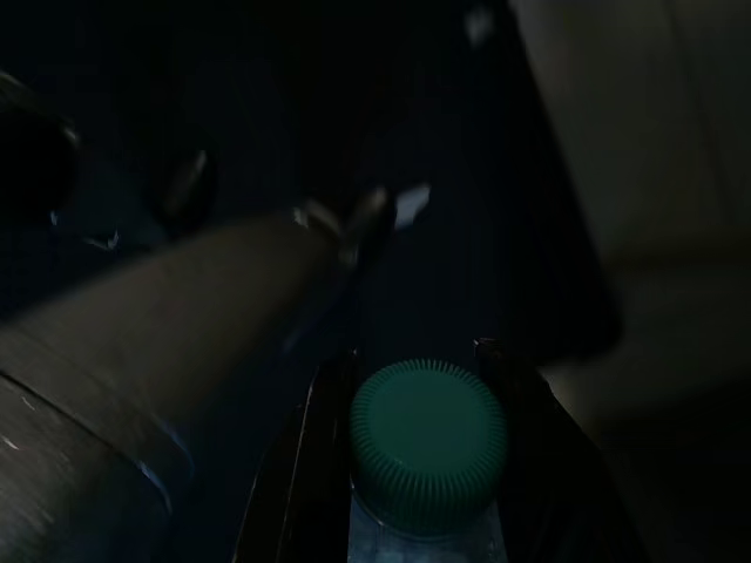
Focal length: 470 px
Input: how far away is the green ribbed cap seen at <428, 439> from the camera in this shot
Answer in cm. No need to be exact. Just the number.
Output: 8
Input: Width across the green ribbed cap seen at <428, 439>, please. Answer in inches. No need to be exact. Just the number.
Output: 1
